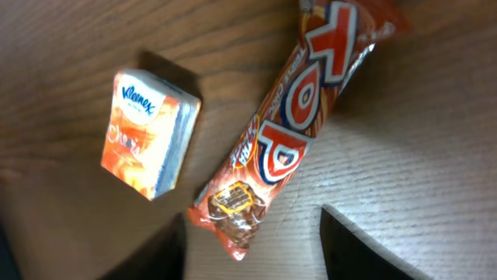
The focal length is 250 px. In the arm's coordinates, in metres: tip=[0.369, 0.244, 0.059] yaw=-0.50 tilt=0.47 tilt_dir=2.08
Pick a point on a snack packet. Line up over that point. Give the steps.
Snack packet: at (345, 24)
Where the gripper would land: (273, 198)
Error right in the image ≈ 0.027 m
Error up in the image ≈ 0.080 m
Image right, in the arm's axes = (cos(yaw), sin(yaw)) = (cos(-0.50), sin(-0.50)) = (0.878, -0.479)
Image up, in the arm's axes = (-sin(yaw), cos(yaw)) = (0.479, 0.878)
Move = error right × image right + error up × image up = 0.027 × (0.878, -0.479) + 0.080 × (0.479, 0.878) = (0.062, 0.057) m
Target = tip + move = (0.369, 0.244) + (0.062, 0.057) = (0.431, 0.301) m
Distance to move = √(0.062² + 0.057²) = 0.084 m
Lined up before moving (within 0.02 m)? 0.084 ≥ 0.02, so no
